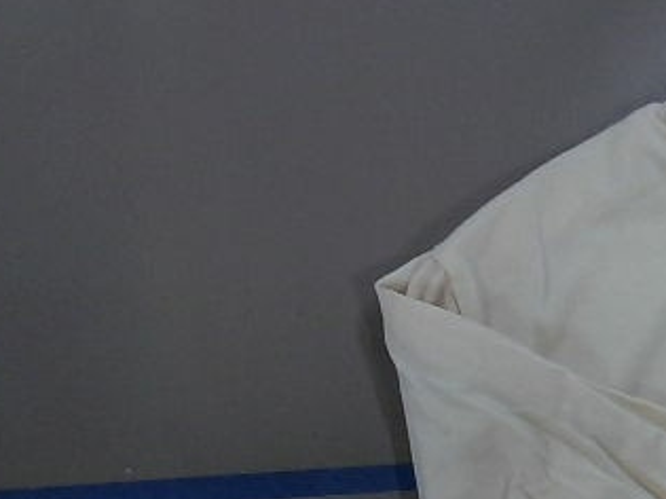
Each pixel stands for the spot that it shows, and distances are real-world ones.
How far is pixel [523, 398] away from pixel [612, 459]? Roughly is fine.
about 40 millimeters
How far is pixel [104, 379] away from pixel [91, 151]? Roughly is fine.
about 94 millimeters
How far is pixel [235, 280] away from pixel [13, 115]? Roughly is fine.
about 113 millimeters
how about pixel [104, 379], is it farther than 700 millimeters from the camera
no
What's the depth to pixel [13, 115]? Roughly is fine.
about 412 millimeters
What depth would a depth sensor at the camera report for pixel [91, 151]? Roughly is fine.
about 406 millimeters
